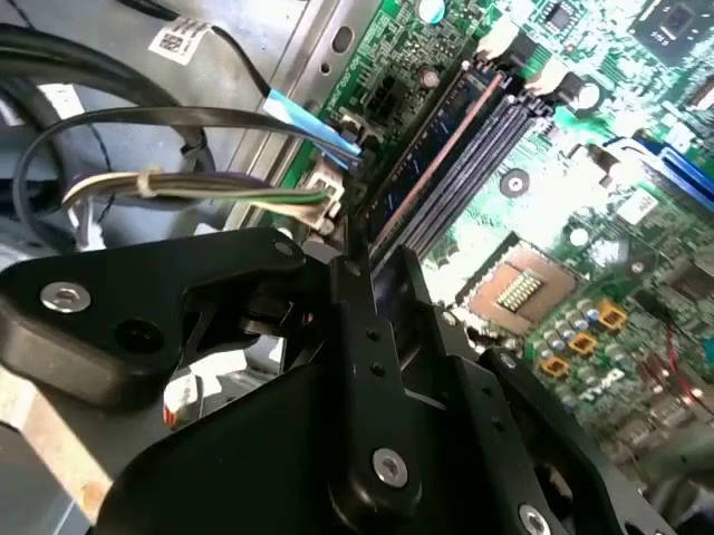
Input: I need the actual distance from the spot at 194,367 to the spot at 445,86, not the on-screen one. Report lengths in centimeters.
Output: about 15 cm
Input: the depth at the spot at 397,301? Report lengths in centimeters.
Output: about 13 cm
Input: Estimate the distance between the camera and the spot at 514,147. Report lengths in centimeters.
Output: about 17 cm
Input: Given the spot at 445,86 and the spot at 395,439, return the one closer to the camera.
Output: the spot at 395,439
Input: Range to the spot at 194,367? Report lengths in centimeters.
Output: about 19 cm
